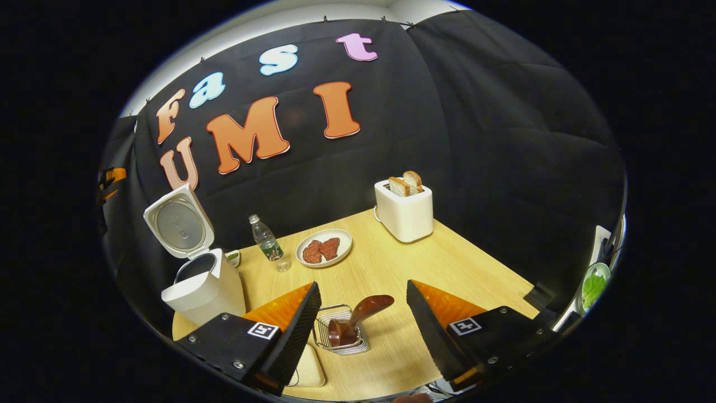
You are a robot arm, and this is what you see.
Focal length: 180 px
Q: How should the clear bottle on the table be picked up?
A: Grip its body gently, keeping it upright.
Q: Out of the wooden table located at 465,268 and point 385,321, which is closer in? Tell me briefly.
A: For the wooden table located at 465,268 versus point 385,321, closer to the camera is point 385,321.
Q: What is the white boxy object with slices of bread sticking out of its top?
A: It is a toaster.
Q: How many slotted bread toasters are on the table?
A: There is one toaster on the table.
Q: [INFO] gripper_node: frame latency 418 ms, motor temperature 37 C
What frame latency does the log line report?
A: 418 ms
